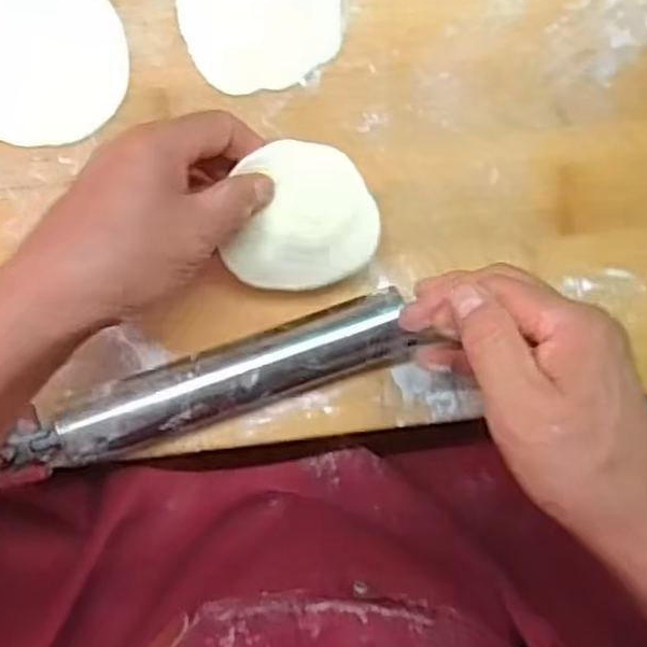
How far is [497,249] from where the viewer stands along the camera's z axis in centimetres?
47.1

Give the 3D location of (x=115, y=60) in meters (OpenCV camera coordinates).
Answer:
(-0.117, -0.148, 0.421)

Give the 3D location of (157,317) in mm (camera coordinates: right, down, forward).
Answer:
(-96, -5, 451)

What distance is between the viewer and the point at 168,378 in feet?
1.42

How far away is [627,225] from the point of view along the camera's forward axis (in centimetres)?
48.0

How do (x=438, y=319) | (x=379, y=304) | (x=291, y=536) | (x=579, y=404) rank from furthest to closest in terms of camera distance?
1. (x=291, y=536)
2. (x=379, y=304)
3. (x=438, y=319)
4. (x=579, y=404)

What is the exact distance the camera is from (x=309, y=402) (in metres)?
0.48

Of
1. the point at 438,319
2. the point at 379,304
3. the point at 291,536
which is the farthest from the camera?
the point at 291,536

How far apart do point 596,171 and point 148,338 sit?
0.28 metres

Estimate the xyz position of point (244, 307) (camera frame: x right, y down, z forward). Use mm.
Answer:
(-46, -10, 456)

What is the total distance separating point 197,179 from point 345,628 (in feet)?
0.77

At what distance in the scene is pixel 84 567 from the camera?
459 mm

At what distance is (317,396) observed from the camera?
0.48 metres

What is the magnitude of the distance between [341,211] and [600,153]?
16.9cm

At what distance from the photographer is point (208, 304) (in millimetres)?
452

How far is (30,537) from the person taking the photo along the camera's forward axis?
18.40 inches

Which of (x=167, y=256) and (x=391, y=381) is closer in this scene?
(x=167, y=256)

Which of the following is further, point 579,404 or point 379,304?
point 379,304

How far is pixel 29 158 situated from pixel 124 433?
163 mm

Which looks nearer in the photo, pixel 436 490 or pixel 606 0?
pixel 606 0

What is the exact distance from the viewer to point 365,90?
443mm

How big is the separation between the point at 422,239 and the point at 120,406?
197 mm

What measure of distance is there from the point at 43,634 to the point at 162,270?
8.65 inches
